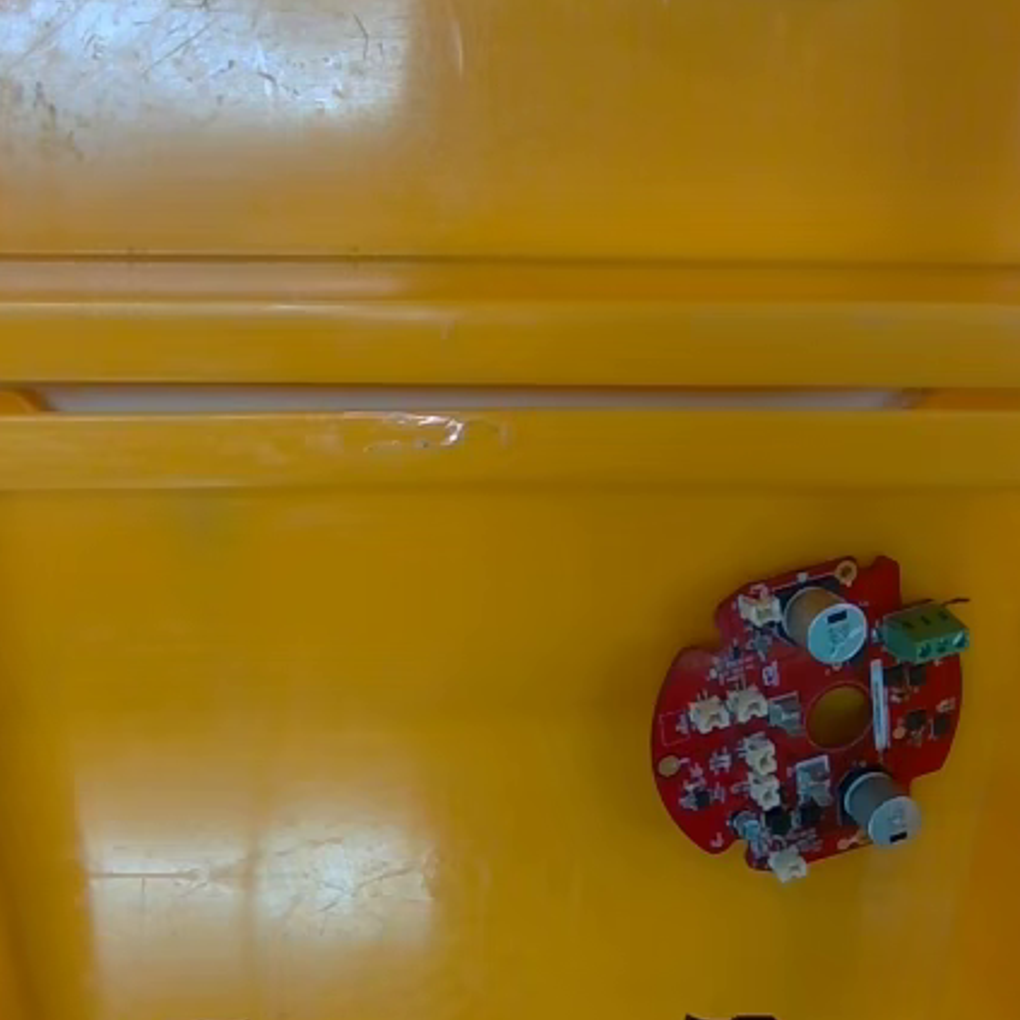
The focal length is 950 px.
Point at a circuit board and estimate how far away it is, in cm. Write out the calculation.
Location: (751, 737)
Endpoints: (666, 805), (893, 655)
Size in the image = sqrt((893 - 666)**2 + (805 - 655)**2) = 272 px
Real size ~ 7.4 cm
Depth = focal length * real size / size in the image = 950 * 7.4 / 272 = 25.8 cm
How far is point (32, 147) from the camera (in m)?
0.216
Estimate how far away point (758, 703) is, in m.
0.253
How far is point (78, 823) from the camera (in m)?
0.283
